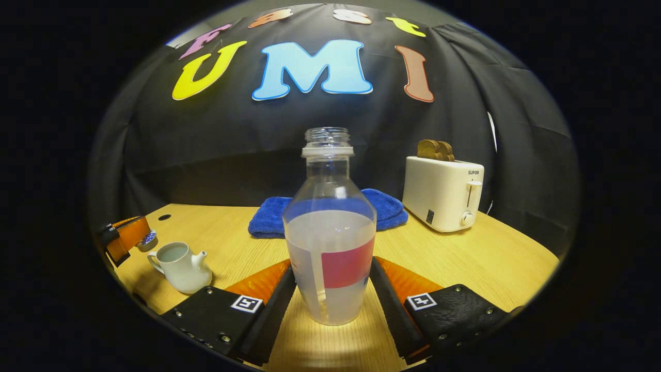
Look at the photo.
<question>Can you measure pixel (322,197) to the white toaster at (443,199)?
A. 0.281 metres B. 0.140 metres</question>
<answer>A</answer>
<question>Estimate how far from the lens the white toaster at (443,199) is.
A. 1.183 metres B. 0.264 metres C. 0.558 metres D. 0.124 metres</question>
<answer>B</answer>
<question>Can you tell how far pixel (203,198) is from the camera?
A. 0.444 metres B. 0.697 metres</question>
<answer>A</answer>
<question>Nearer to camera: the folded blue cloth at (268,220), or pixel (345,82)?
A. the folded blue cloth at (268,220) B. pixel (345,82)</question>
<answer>A</answer>
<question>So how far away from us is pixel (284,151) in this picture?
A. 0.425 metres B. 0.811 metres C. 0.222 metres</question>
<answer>A</answer>
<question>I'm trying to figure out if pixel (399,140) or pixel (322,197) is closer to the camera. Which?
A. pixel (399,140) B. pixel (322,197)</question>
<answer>B</answer>
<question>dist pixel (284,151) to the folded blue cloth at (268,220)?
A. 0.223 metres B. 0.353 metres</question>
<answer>A</answer>
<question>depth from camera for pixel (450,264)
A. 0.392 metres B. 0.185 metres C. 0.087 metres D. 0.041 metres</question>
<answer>B</answer>
